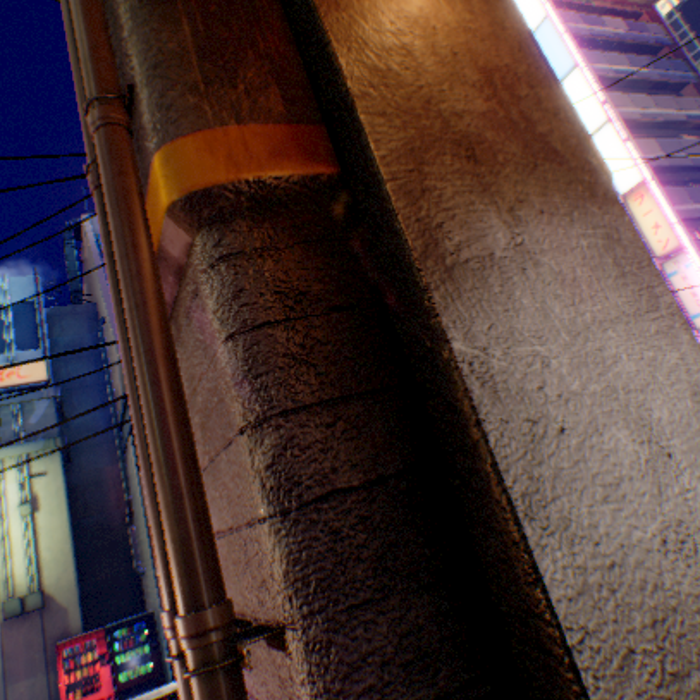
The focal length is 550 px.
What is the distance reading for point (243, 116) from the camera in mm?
2779

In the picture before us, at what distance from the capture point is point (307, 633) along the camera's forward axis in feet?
7.25

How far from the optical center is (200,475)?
8.14 feet

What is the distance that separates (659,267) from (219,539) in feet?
88.8

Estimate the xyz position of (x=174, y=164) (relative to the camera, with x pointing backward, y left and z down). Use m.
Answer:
(-2.67, 0.90, -0.95)

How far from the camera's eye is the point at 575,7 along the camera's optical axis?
34316 millimetres

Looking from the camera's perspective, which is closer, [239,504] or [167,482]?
[167,482]

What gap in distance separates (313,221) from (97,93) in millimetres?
1491

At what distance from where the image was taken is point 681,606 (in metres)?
2.33

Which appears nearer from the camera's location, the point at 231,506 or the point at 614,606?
the point at 614,606

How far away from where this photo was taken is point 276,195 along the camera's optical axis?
272cm

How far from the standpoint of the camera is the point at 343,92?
275 centimetres

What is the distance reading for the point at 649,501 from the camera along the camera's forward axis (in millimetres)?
2462

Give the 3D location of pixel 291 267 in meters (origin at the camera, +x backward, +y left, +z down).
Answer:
(-2.63, 0.29, -0.41)

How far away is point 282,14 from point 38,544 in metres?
15.4

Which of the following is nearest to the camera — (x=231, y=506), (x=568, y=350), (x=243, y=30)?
(x=568, y=350)

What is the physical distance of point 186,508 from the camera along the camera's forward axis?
2.37 metres

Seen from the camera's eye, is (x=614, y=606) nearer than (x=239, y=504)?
Yes

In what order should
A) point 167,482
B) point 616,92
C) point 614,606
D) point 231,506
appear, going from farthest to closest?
point 616,92, point 231,506, point 167,482, point 614,606

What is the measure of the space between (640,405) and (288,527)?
1.69m

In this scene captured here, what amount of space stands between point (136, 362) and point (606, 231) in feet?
8.37

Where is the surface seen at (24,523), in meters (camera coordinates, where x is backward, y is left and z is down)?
(-14.32, 8.62, 4.55)

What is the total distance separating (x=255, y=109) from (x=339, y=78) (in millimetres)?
473
